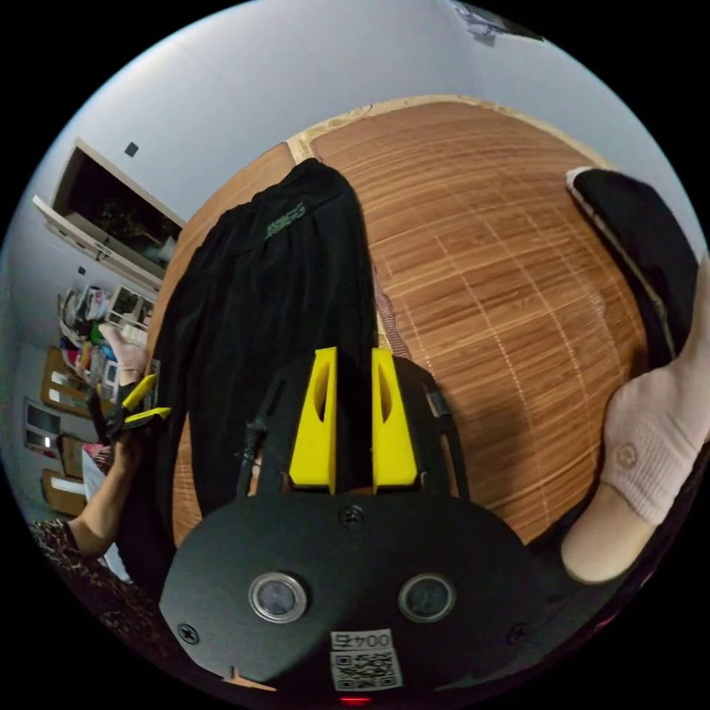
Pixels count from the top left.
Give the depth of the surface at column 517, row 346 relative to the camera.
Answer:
Estimated at 146 millimetres.
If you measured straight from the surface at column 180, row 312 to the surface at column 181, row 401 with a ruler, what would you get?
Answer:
About 239 millimetres, straight-line.
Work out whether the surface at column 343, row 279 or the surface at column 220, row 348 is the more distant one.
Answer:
It's the surface at column 220, row 348.
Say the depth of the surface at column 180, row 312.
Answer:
About 390 millimetres.
